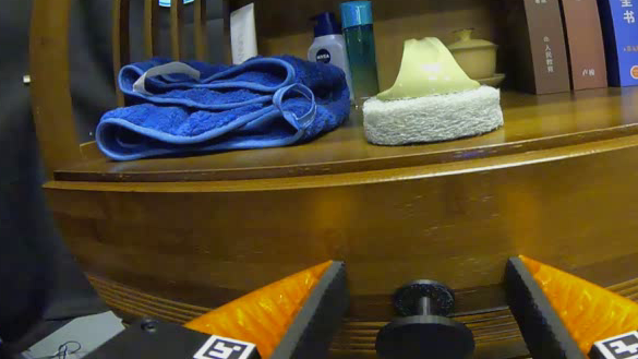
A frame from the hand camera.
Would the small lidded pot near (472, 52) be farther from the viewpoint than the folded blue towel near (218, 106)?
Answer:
Yes.
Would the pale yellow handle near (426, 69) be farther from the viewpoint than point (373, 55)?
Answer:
No.
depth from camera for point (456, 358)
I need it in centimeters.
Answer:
Around 10.9 cm.
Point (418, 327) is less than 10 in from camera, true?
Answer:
Yes.
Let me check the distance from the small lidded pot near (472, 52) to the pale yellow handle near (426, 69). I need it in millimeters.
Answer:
Estimated: 215 mm.
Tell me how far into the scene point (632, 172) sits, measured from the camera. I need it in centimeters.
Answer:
Looks like 10.2 cm.
